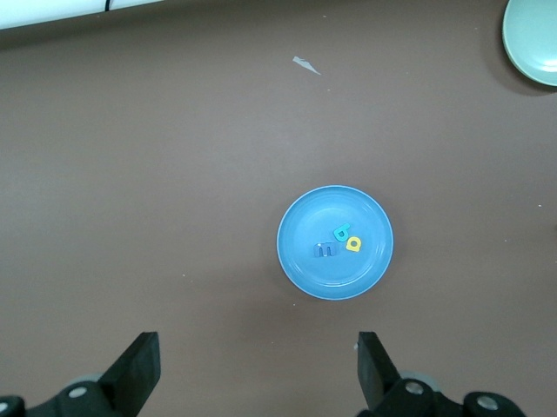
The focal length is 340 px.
How far does the spot at pixel (336, 341) lie from the point of view of this shot (centimetres)?
=> 60.7 centimetres.
The spot at pixel (540, 58) — depth (centimetres)?
=> 56.3 centimetres.
Give me the depth of the spot at pixel (406, 122). (Unit: centimetres)
=> 58.1 centimetres.
